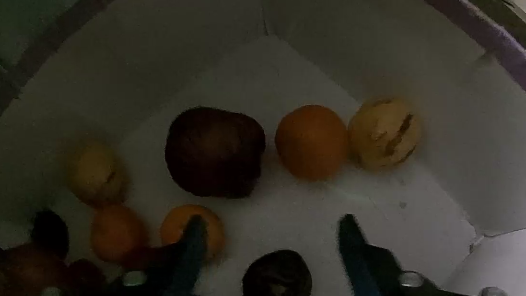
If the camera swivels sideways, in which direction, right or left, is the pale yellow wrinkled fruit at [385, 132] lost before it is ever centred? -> Left.
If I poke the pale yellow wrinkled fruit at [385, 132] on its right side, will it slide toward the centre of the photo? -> Yes.
